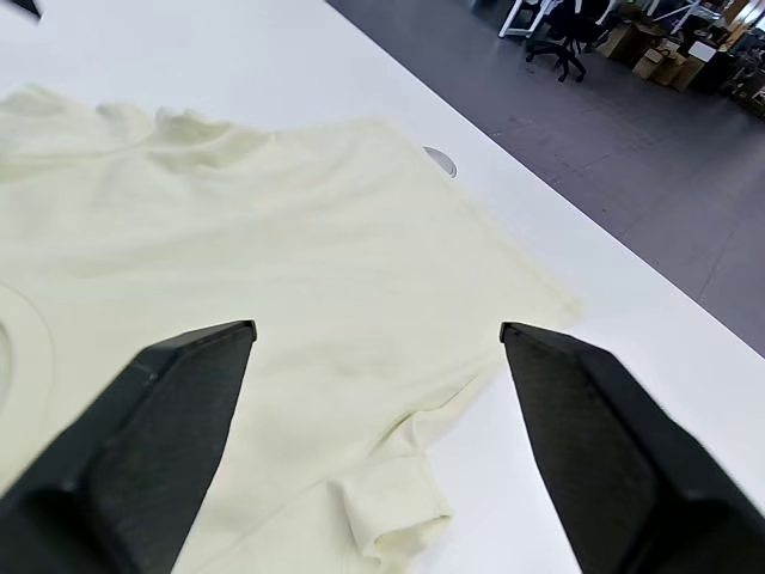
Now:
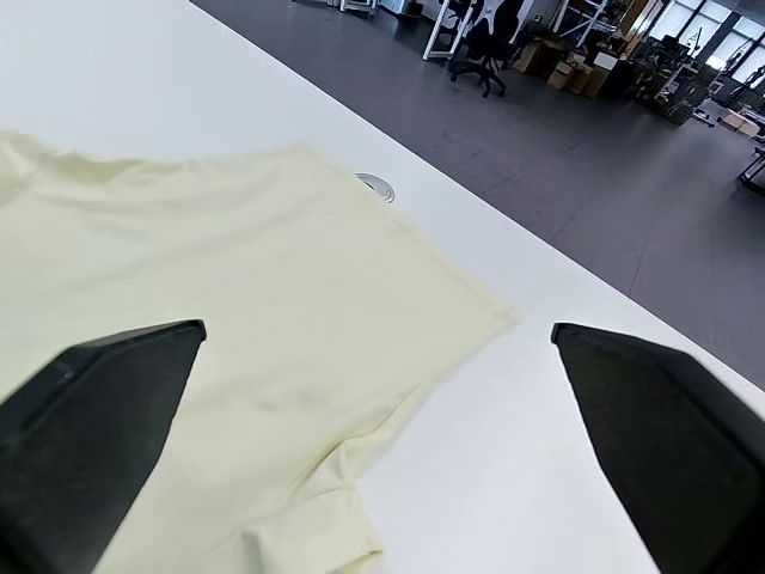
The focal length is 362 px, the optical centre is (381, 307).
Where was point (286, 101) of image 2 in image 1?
[366, 74]
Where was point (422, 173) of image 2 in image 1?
[494, 157]
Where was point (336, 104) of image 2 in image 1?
[414, 80]
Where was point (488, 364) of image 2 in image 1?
hidden
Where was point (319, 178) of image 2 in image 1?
[393, 154]
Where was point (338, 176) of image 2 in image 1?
[411, 153]
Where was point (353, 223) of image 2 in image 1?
[422, 200]
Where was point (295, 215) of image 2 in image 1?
[369, 188]
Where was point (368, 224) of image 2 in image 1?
[437, 202]
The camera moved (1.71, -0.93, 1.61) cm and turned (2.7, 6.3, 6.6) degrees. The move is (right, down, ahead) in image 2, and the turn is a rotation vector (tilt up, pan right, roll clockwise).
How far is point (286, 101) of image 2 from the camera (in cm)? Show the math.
Same point in image 1: (366, 74)
Lens distortion: small
Corrected for the turn = (366, 74) rotated by (-2.7, -6.3, -6.6) degrees = (301, 100)
Parallax in x = 301 - 286 = 15 px
Pixels from centre = 301 - 381 = -80 px
Depth = (focal length × move right - pixels from centre × move ahead) / parallax = (362 × 1.71 - (-80) × 1.61) / 15 = (619.02 - (-128.8)) / 15 = 747.82 / 15 = 49.9 cm
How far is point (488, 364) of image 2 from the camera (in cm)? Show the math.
Same point in image 1: hidden, so can't triangulate
Depth by eye ≈ 30.1 cm
